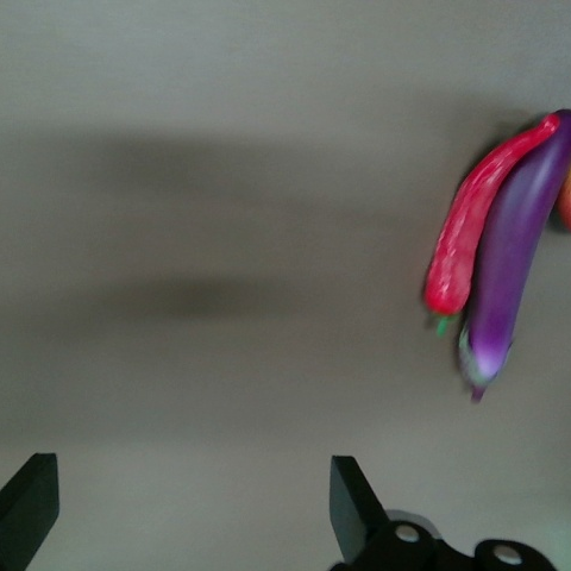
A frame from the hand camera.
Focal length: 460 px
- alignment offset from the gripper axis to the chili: Right by 195mm, then up by 99mm.
